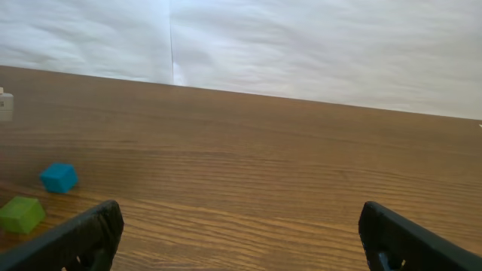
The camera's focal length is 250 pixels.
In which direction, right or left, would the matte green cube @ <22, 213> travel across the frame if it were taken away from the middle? Left
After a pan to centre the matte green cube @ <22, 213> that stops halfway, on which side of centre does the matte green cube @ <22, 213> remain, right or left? Left
